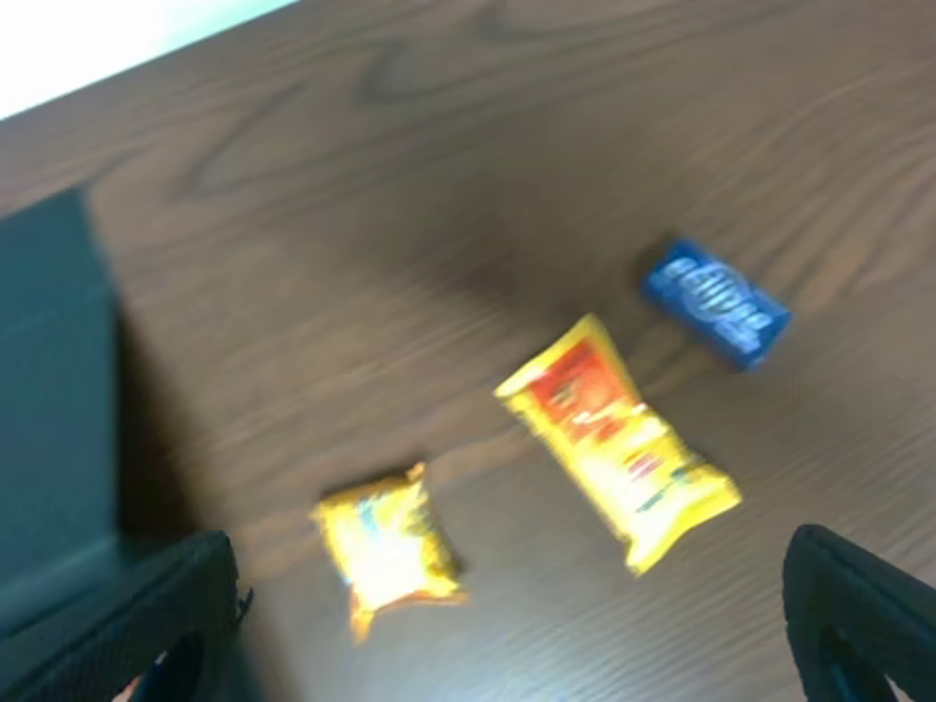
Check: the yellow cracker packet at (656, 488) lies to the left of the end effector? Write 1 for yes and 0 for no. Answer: 0
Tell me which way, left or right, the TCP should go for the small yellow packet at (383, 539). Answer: left
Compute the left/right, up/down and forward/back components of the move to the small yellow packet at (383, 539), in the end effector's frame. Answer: left: 60 millimetres, down: 148 millimetres and forward: 176 millimetres
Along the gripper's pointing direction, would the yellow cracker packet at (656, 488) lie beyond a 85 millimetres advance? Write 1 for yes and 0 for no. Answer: 1
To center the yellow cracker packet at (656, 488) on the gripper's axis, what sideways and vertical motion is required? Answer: right: 78 millimetres and down: 128 millimetres
